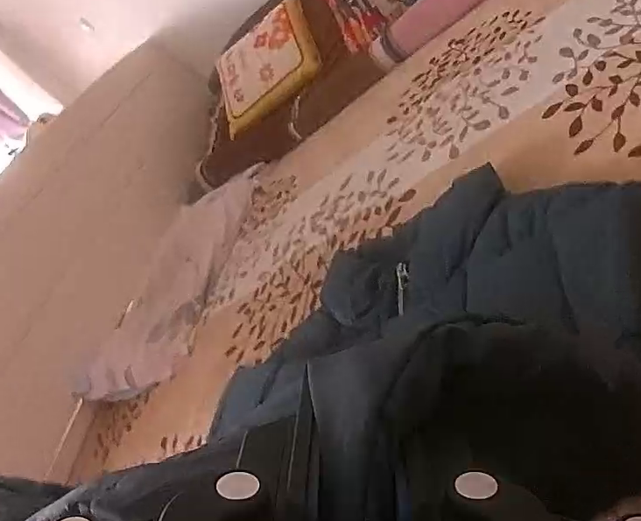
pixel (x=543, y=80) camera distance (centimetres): 67.1
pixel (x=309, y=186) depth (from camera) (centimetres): 114.0
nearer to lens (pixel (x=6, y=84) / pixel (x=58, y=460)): pixel (x=58, y=460)
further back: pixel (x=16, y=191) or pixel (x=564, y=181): pixel (x=16, y=191)
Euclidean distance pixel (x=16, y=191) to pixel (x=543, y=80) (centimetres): 137.8
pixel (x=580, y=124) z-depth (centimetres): 55.4
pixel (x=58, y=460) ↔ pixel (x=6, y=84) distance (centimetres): 184.2
